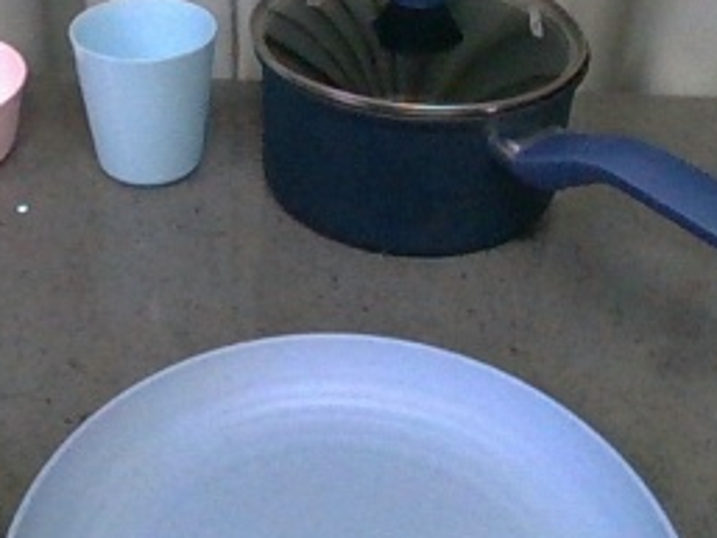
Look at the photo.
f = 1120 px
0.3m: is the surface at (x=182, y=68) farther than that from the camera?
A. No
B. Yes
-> B.
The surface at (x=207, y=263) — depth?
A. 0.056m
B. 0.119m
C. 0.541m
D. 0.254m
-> C.
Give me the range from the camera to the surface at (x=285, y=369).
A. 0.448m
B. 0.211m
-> A.
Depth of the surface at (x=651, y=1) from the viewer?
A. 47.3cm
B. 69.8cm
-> B.
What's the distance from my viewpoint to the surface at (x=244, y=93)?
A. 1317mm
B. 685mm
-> B.
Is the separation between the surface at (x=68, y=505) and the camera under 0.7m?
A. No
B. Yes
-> B.
